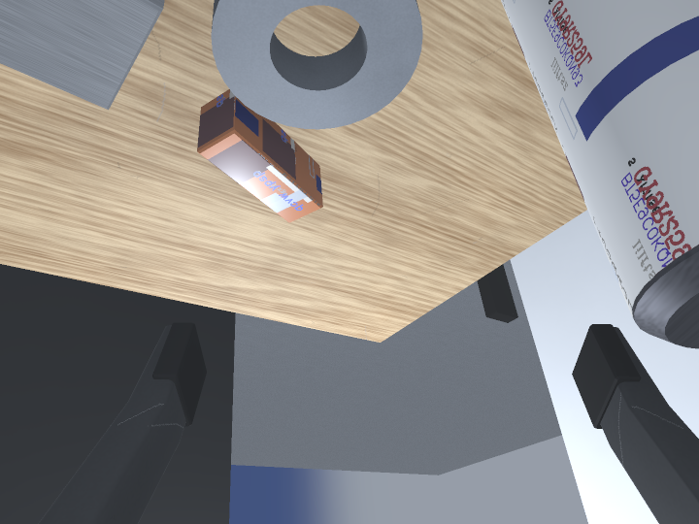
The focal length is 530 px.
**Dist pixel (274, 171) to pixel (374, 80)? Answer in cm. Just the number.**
5.3

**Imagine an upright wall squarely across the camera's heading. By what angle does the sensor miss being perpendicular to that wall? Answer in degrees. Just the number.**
58

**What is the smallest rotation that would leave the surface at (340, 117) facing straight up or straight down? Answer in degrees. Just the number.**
0

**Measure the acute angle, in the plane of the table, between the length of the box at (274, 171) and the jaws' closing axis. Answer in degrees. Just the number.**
58

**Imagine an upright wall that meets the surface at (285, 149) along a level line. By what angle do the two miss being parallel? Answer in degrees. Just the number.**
0

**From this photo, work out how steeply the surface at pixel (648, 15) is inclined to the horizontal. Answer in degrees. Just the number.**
90

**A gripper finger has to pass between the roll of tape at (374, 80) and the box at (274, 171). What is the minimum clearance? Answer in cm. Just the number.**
0.7

